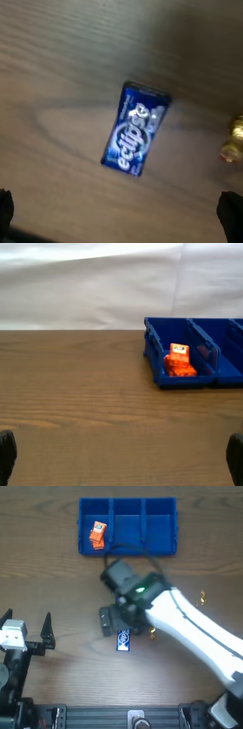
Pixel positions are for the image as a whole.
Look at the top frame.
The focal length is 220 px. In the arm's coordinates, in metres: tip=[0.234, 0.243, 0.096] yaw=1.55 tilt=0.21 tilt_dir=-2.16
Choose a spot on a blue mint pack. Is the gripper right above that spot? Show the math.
Blue mint pack: at (135, 138)
Going straight down, the gripper lands at: (140, 117)
Error right in the picture ≈ -0.003 m
Error up in the picture ≈ -0.020 m
Picture right, in the arm's axes = (cos(yaw), sin(yaw)) = (cos(1.55), sin(1.55)) = (0.021, 1.000)
Picture up, in the arm's axes = (-sin(yaw), cos(yaw)) = (-1.000, 0.021)
Move = error right × picture right + error up × picture up = -0.003 × (0.021, 1.000) + (-0.020) × (-1.000, 0.021) = (0.020, -0.003) m
Target = tip + move = (0.234, 0.243) + (0.020, -0.003) = (0.254, 0.240) m
Length of the move = √(0.020² + (-0.003)²) = 0.02022 m
Lined up (within 0.02 m)? 0.02022 ≥ 0.02, so no
